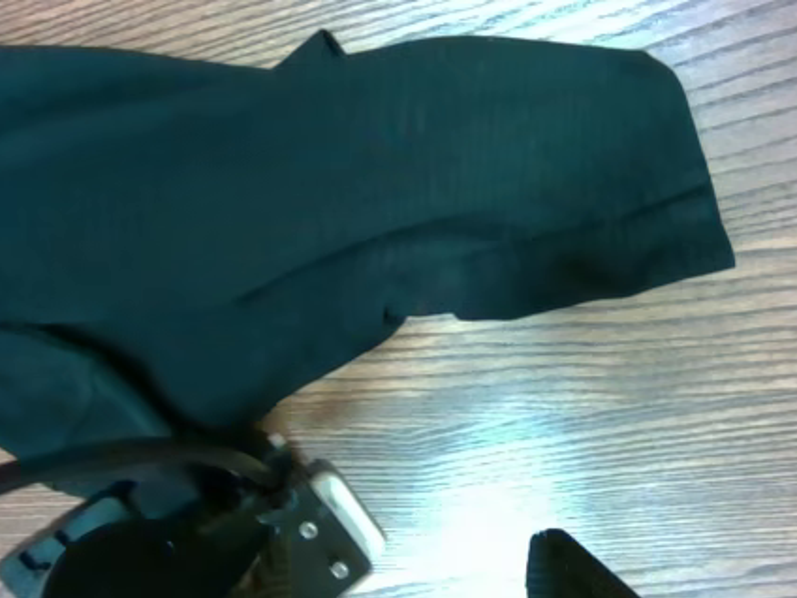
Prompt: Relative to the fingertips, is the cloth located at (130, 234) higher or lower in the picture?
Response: higher

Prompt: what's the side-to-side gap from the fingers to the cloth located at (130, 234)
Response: left: 14.8 cm

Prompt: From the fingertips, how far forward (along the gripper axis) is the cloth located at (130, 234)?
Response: ~24.3 cm

